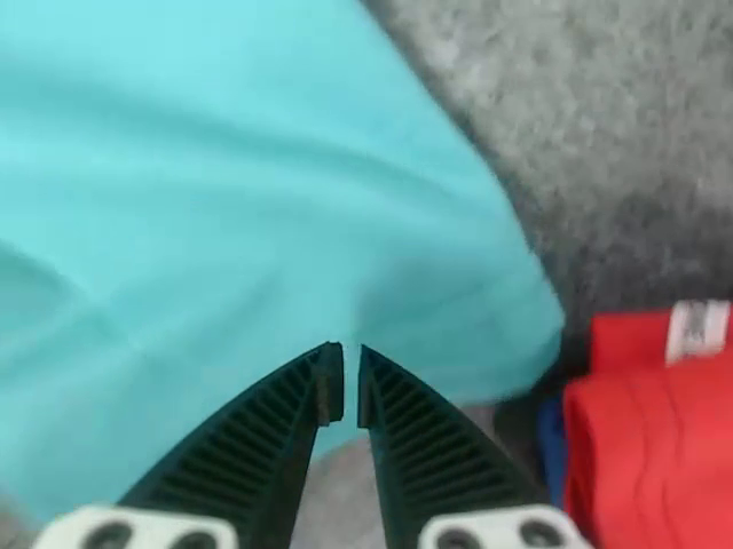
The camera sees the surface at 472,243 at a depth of 125 mm.
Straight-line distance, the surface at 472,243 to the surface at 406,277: 18 mm.
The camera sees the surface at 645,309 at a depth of 140 mm.
